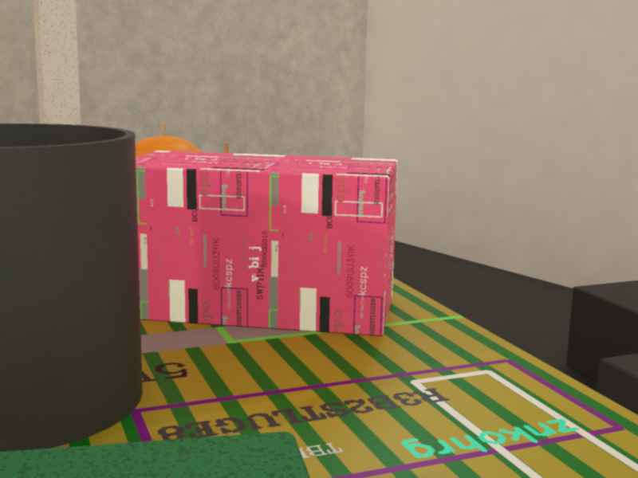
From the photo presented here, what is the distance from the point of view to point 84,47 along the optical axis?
3395 millimetres

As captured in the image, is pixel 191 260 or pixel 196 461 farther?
pixel 191 260

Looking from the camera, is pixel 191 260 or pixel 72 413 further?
pixel 191 260

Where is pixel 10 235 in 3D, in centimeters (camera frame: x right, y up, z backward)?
(-9.2, 0.1, -24.5)

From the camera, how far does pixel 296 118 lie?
4.126 meters

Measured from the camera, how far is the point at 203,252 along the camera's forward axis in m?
0.380

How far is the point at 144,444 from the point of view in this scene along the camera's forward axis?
21.3cm

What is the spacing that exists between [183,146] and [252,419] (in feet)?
1.185

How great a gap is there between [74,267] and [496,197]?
142.21 inches

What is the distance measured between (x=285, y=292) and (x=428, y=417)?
0.108 meters

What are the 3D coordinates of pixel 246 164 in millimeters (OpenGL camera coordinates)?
(-34, 35, -392)

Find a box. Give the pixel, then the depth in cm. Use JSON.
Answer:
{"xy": [266, 240], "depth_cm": 37.4}

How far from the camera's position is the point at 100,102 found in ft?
11.413

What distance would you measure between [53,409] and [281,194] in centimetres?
14.6

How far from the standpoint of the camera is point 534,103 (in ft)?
11.573

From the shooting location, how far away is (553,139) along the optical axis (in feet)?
11.395

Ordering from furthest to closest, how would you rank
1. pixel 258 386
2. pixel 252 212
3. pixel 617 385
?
pixel 617 385 → pixel 252 212 → pixel 258 386

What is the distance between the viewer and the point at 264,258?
1.234 feet
